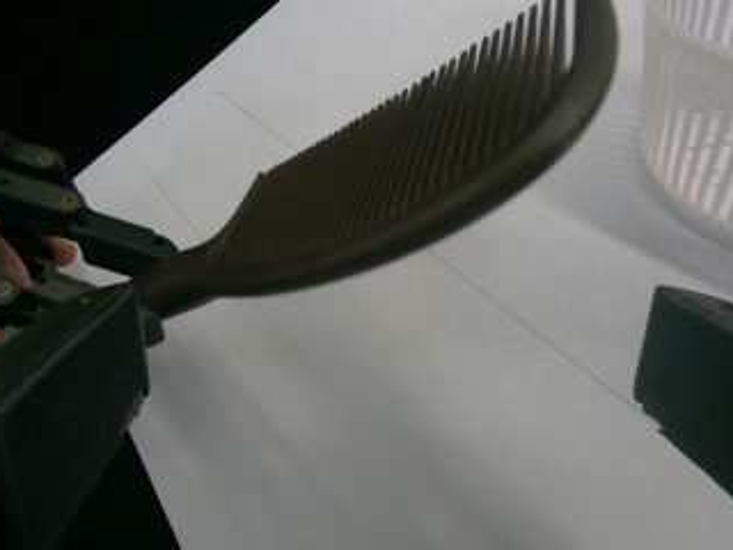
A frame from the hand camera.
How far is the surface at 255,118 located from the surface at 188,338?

7.4 in

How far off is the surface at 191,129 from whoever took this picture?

16.6 in

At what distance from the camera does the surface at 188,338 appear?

12.2 in

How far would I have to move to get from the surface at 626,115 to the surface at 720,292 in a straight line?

4.4 in

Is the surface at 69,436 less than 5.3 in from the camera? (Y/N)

Y

